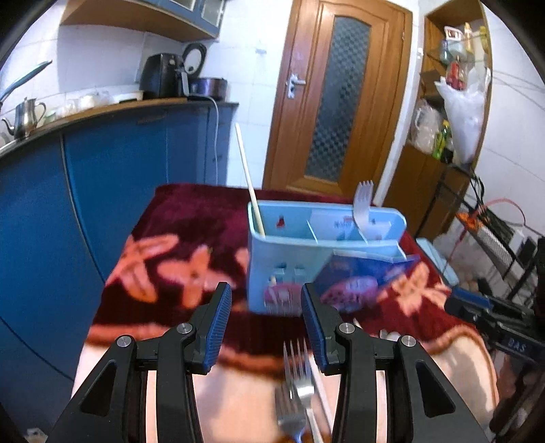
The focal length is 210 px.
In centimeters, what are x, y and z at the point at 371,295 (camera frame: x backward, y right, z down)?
(-21.9, 12.2, 7.4)

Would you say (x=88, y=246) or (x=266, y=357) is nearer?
(x=266, y=357)

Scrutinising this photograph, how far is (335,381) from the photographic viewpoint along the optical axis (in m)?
0.16

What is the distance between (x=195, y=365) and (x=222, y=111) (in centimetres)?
138.2

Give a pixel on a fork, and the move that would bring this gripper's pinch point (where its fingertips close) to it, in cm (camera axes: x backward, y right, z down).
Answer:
[362, 208], offset (-9.4, 10.9, -6.3)

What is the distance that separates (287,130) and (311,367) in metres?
1.42

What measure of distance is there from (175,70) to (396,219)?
3.855 feet

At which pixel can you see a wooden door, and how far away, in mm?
(337, 95), 1124 mm

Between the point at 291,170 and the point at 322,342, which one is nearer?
the point at 322,342

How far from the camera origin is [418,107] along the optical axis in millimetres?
875

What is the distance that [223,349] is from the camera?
0.18 meters

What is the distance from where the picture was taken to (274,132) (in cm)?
134.1

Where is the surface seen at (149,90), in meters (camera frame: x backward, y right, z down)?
(-0.764, -0.604, -0.726)

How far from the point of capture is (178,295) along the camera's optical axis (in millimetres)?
242

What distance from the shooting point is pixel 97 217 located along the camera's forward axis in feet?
1.59

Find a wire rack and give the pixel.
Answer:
(487,225)

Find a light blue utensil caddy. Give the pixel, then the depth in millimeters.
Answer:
(286, 269), 185 millimeters

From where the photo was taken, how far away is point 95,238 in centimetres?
49.3

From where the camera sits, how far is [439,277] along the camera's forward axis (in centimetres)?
32.9

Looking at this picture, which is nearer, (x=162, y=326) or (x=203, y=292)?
(x=162, y=326)

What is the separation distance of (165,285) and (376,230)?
11.18 inches
